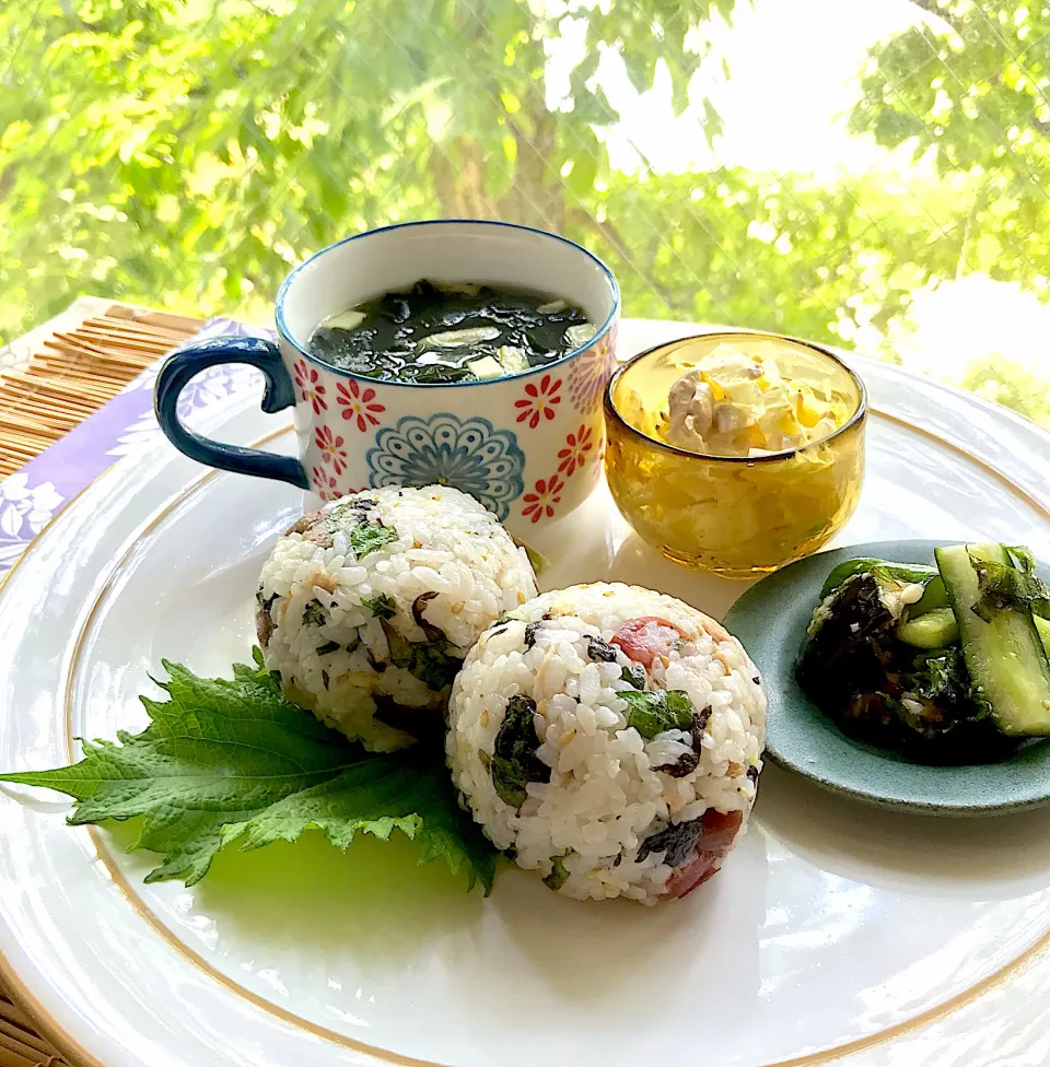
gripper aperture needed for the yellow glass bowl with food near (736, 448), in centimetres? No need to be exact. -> 7 cm.
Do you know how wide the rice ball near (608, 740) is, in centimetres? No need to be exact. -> 7 cm.
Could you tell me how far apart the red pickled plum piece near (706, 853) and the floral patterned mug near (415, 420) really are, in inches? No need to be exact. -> 6 in.
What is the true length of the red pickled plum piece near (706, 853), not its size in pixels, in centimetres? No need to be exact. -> 2 cm.
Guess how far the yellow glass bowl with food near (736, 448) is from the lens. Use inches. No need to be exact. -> 19 in.
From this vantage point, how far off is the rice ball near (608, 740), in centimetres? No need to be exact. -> 39 cm.
